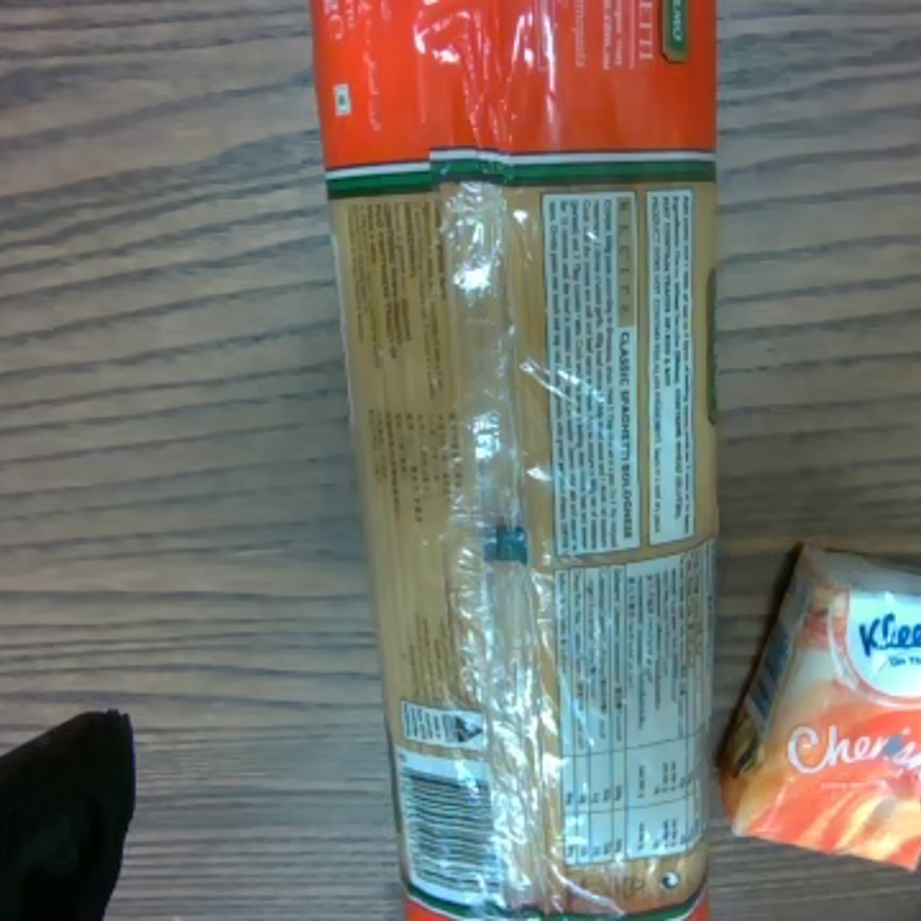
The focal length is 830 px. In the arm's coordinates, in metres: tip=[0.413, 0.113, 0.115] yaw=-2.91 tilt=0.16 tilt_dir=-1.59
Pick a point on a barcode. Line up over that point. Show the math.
Barcode: at (448, 794)
Spot straight below the gripper: (524, 514)
Gap right in the picture ~ -0.019 m
Gap up in the picture ~ -0.075 m
Picture right, in the arm's axes = (cos(yaw), sin(yaw)) = (cos(-2.91), sin(-2.91)) = (-0.973, -0.230)
Picture up, in the arm's axes = (-sin(yaw), cos(yaw)) = (0.230, -0.973)
Move = gap right * picture right + gap up * picture up = -0.019 * (-0.973, -0.230) + (-0.075) * (0.230, -0.973) = (0.001, 0.077) m
New position = tip + move = (0.413, 0.113) + (0.001, 0.077) = (0.414, 0.190) m
Distance to move = sqrt(0.001**2 + 0.077**2) = 0.077 m
Lined up already (within 0.02 m)? 0.077 >= 0.02, so no
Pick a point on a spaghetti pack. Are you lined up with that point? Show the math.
Spaghetti pack: at (533, 461)
Spot straight below the gripper: (524, 514)
Gap right in the picture ~ 0.002 m
Gap up in the picture ~ 0.012 m
Picture right, in the arm's axes = (cos(yaw), sin(yaw)) = (cos(-2.91), sin(-2.91)) = (-0.973, -0.230)
Picture up, in the arm's axes = (-sin(yaw), cos(yaw)) = (0.230, -0.973)
Move = gap right * picture right + gap up * picture up = 0.002 * (-0.973, -0.230) + 0.012 * (0.230, -0.973) = (0.001, -0.012) m
New position = tip + move = (0.413, 0.113) + (0.001, -0.012) = (0.414, 0.101) m
Distance to move = sqrt(0.001**2 + (-0.012)**2) = 0.012 m
Lined up (within 0.02 m)? 0.012 < 0.02, so yes
